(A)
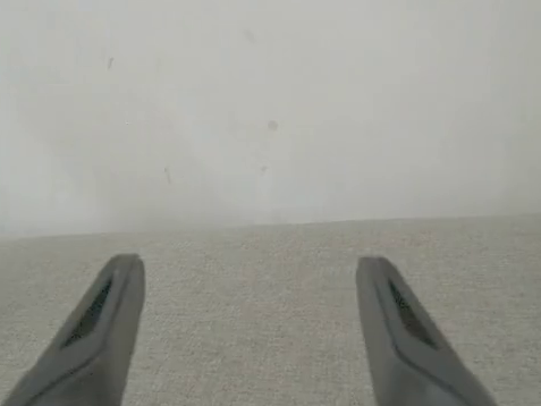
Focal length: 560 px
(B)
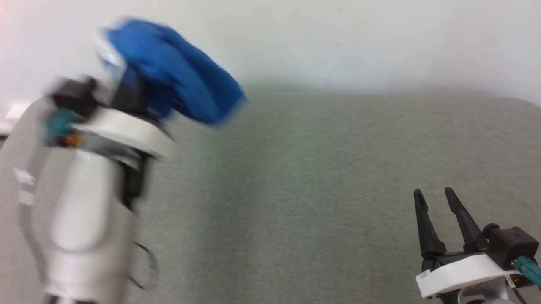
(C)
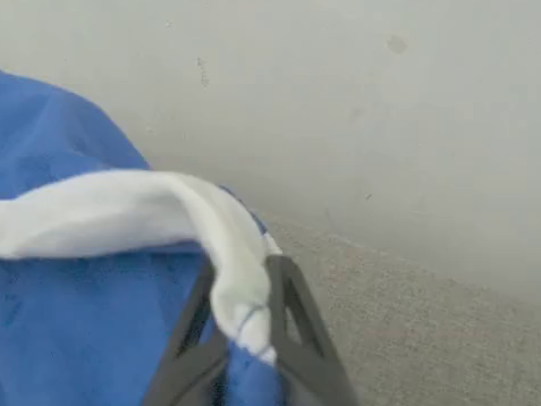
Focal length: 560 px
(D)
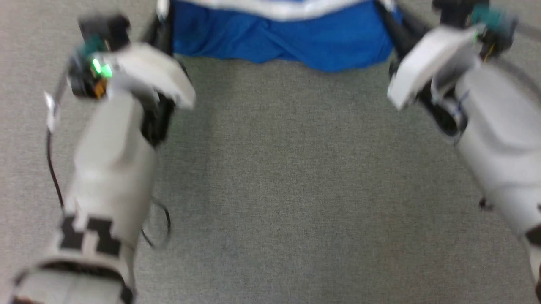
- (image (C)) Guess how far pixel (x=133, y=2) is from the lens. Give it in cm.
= 33.0
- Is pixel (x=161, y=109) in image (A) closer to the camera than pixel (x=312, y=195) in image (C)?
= No.
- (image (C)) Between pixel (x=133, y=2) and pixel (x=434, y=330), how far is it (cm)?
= 24.8
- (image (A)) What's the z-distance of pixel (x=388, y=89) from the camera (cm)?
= 51.7
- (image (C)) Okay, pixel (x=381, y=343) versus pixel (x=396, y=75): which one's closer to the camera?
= pixel (x=381, y=343)
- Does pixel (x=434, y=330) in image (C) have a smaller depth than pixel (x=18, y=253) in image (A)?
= Yes.
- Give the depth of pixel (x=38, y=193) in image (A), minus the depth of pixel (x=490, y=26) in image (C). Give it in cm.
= 38.6
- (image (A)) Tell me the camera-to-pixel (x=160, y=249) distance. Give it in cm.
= 44.6
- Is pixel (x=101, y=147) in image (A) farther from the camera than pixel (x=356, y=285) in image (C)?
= Yes.
